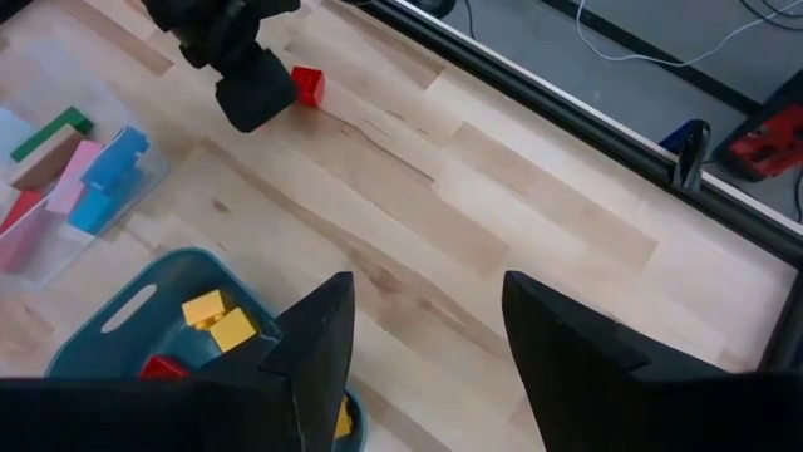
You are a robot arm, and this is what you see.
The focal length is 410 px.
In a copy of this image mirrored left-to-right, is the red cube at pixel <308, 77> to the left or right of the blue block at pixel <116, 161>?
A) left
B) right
A) left

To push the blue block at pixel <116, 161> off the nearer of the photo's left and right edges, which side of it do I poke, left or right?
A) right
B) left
A) right

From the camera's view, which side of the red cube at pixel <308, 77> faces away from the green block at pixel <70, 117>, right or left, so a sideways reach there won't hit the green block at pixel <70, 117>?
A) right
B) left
A) right

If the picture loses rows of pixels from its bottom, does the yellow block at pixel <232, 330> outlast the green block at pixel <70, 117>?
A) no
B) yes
A) no

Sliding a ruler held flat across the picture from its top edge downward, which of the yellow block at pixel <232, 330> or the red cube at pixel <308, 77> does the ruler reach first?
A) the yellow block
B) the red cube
B) the red cube

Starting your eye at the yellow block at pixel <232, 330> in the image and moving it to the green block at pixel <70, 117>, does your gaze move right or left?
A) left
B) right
A) left

